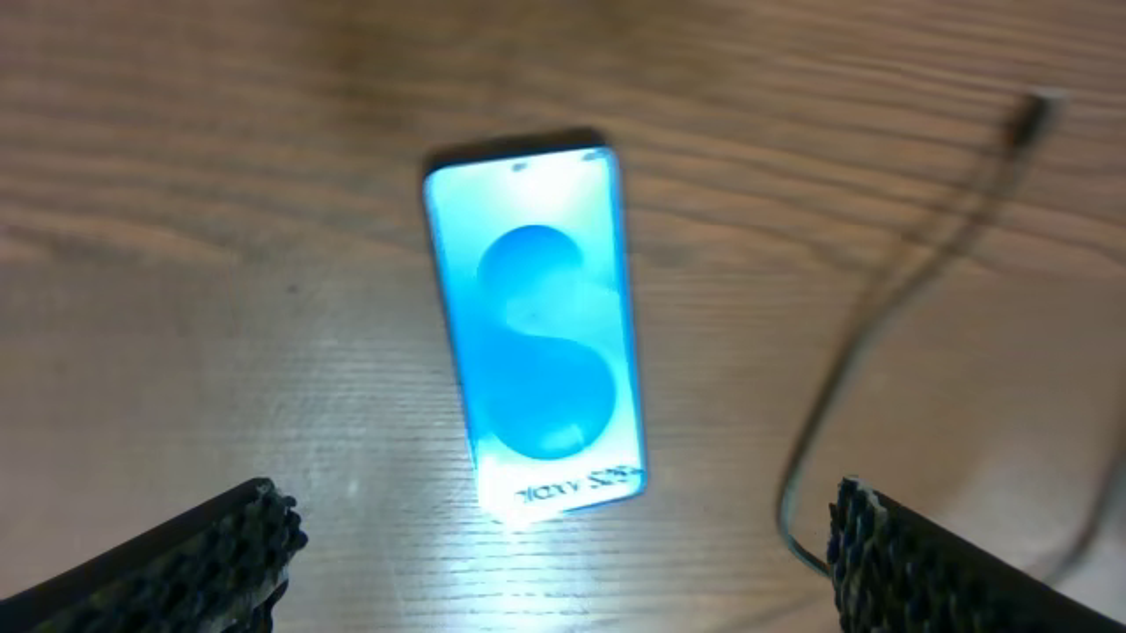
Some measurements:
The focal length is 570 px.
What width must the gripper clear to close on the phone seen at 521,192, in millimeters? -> Roughly 75 mm.
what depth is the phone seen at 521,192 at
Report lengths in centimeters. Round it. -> It's 22 cm away.
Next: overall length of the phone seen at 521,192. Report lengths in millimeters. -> About 161 mm, I think.
